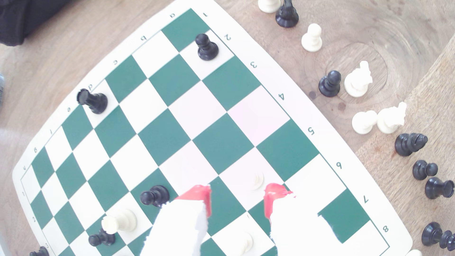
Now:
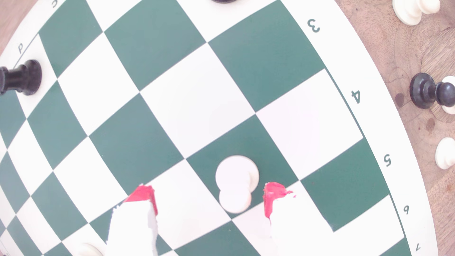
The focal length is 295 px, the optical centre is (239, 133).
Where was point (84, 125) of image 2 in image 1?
[135, 128]
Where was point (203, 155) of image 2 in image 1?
[201, 137]
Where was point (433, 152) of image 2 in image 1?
[350, 123]
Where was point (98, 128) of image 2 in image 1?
[143, 129]
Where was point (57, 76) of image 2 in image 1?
[119, 102]
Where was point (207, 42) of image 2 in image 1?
[201, 80]
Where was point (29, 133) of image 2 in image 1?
[95, 137]
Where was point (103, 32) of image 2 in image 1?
[147, 78]
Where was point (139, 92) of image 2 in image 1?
[167, 107]
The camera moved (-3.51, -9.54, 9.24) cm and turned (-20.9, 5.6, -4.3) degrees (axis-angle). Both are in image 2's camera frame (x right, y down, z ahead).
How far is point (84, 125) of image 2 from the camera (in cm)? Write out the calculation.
In image 1: (135, 128)
Lens distortion: too large to triangulate
Estimated depth ≈ 12.8 cm
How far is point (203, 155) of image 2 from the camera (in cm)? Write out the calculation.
In image 1: (201, 137)
Lens distortion: small
Without the rotation = (201, 137) rotated by (20.9, -5.6, 4.3) degrees = (171, 20)
Parallax in y = 20 − 155 = -135 px
Pixels from centre = 20 − 133 = -113 px
Depth = (focal length × move down − pixels from centre × move ahead) / parallax = (295 × (-9.54) − (-113) × 9.24) / (-135) = (-2814.3 − (-1044.12)) / (-135) = -1770.18 / (-135) = 13.1 cm
